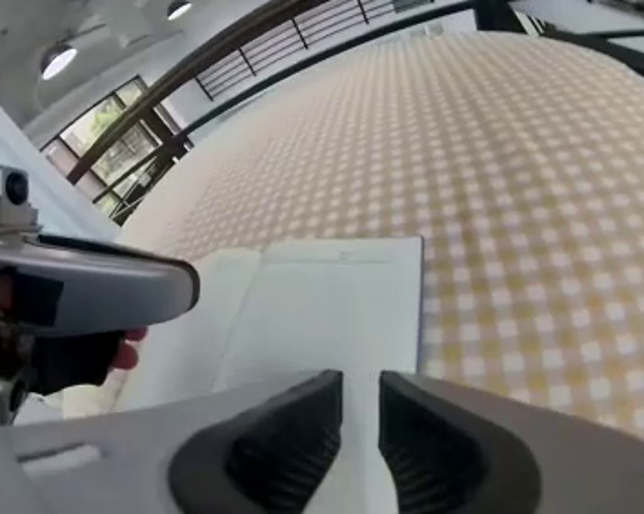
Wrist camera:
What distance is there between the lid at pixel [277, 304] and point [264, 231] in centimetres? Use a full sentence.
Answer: I can't find the lid in this picture.
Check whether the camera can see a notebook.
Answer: yes
